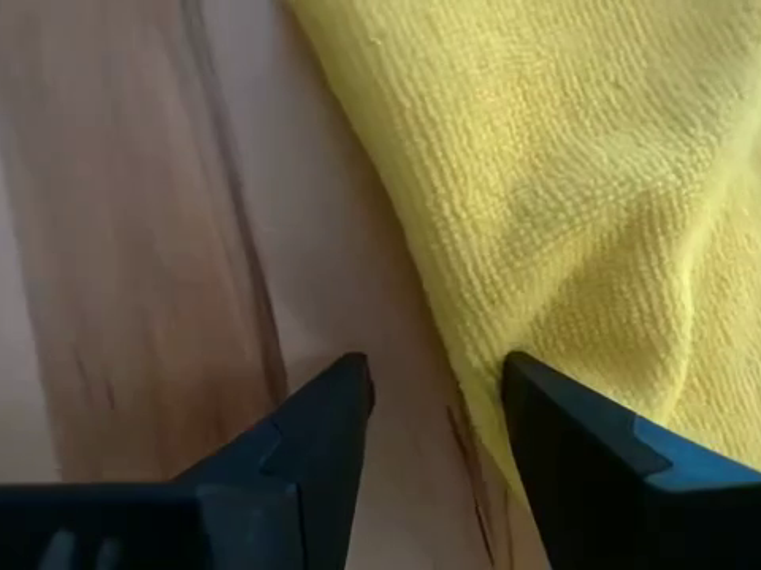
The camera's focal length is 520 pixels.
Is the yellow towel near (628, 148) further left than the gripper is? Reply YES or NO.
NO
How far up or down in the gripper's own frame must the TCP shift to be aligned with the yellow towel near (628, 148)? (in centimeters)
up: 4.5
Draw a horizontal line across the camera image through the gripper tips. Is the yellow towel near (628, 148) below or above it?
above
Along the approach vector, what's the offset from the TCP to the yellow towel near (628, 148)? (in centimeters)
1.9
